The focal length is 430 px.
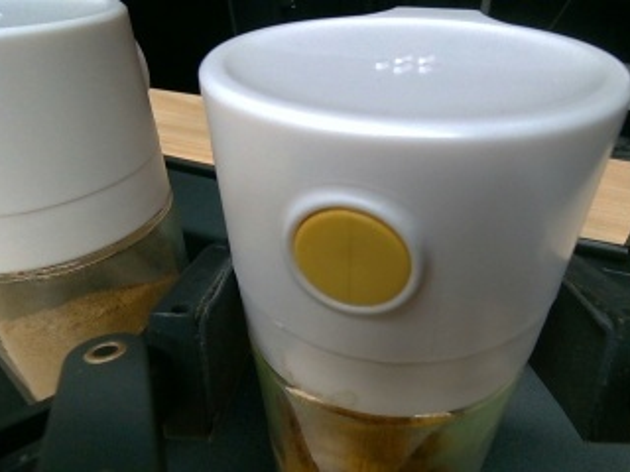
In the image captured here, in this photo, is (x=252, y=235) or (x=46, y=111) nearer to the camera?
(x=252, y=235)

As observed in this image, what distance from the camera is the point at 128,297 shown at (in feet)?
0.362

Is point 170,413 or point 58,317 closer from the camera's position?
point 170,413

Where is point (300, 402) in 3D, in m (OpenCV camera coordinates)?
(-0.002, 0.026, 0.067)

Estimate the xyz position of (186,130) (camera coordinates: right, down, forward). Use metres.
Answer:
(-0.107, -0.088, 0.366)

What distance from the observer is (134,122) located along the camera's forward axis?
9.8 centimetres

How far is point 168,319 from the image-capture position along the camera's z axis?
0.217ft

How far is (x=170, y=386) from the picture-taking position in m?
0.069

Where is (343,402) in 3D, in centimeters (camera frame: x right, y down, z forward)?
(0.4, 2.4, 6.2)

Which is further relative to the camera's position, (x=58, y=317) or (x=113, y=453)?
(x=58, y=317)

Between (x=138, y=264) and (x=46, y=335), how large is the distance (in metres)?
0.026

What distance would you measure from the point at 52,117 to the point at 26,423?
0.172 ft

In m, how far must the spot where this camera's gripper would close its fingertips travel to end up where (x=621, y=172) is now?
0.320

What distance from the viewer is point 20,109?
0.078 m

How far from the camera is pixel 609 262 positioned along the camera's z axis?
21.9 cm

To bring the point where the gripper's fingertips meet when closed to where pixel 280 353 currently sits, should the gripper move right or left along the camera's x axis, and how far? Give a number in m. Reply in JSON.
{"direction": "left", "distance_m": 0.022}

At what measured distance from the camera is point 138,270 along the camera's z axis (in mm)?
110

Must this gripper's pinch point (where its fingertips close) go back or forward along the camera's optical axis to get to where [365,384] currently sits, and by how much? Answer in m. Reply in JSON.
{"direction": "back", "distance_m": 0.053}

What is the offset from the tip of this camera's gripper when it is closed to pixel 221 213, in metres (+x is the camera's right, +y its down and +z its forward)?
(-0.069, -0.019, 0.134)

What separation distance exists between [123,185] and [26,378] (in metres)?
0.049

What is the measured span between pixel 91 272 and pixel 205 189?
0.562ft

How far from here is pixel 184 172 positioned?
0.286m

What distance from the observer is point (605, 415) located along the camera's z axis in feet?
0.208

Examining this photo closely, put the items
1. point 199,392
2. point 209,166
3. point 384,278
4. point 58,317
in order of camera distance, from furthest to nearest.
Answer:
point 209,166, point 58,317, point 199,392, point 384,278

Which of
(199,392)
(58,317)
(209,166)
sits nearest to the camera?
(199,392)

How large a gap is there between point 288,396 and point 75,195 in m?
0.059
